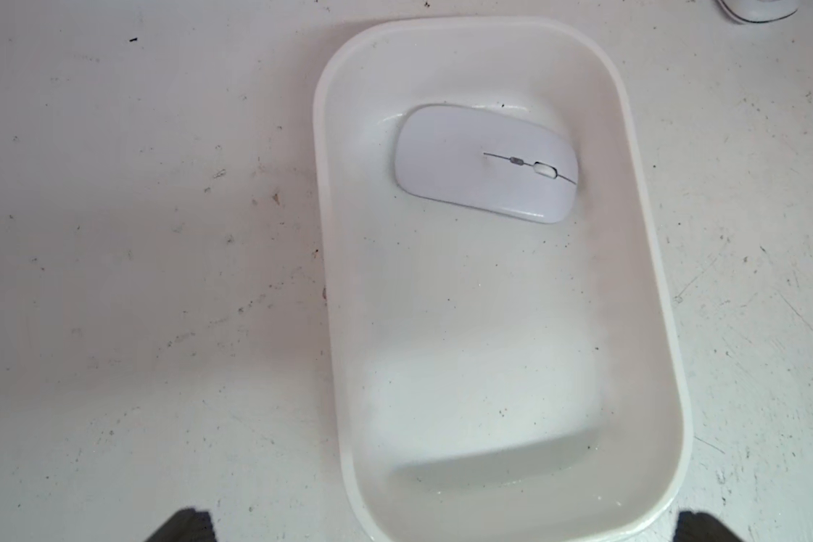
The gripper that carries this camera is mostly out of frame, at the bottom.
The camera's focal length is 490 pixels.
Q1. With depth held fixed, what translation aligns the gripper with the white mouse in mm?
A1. 16 mm to the right, 10 mm up

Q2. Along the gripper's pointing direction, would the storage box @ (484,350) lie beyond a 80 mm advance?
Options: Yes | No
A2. Yes

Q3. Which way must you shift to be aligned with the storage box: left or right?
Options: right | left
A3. right

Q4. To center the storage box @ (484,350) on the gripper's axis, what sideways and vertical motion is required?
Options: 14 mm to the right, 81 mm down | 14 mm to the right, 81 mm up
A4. 14 mm to the right, 81 mm down

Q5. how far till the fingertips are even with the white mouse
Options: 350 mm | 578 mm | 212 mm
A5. 212 mm

